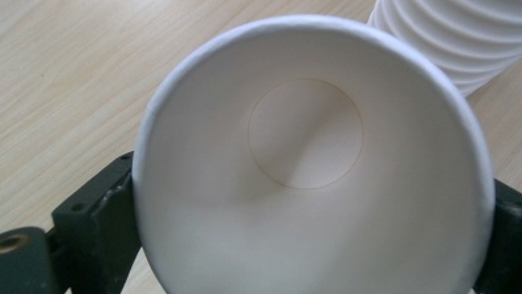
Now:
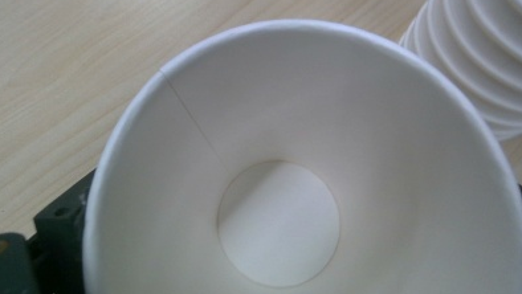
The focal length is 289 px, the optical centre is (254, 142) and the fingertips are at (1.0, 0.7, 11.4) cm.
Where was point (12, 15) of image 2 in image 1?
[51, 31]
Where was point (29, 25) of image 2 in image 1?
[65, 38]
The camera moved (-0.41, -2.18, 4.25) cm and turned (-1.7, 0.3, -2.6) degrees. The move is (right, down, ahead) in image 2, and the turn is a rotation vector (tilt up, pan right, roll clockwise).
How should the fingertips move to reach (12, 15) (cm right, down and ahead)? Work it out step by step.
Same point in image 1: (51, 31)
Lens distortion: small
With the camera's turn undone = (51, 31) rotated by (1.7, -0.3, 2.6) degrees = (52, 11)
Disparity in x = 52 - 12 = 40 px
Pixels from centre = 52 - 254 = -202 px
Depth = (focal length · move right - pixels from centre · move ahead) / disparity = (289 · (-0.41) - (-202) · 4.25) / 40 = (-118.49 - (-858.5)) / 40 = 740.01 / 40 = 18.5 cm
Right of the camera ≈ -15.7 cm
Down from the camera ≈ -8.2 cm
Offset = (right, down, depth) - fingertips = (-15.7, -8.2, 18.5) - (1.0, 0.7, 11.4) = (-16.7, -8.9, 7.1) cm
Between the fingers? no
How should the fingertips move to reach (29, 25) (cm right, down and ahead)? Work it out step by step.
Same point in image 1: (65, 38)
Lens distortion: small
With the camera's turn undone = (65, 38) rotated by (1.7, -0.3, 2.6) degrees = (66, 19)
Disparity in x = 66 - 29 = 37 px
Pixels from centre = 66 - 254 = -188 px
Depth = (focal length · move right - pixels from centre · move ahead) / disparity = (289 · (-0.41) - (-188) · 4.25) / 37 = (-118.49 - (-799)) / 37 = 680.51 / 37 = 18.4 cm
Right of the camera ≈ -14.5 cm
Down from the camera ≈ -7.5 cm
Offset = (right, down, depth) - fingertips = (-14.5, -7.5, 18.4) - (1.0, 0.7, 11.4) = (-15.5, -8.2, 7.0) cm
Between the fingers? no
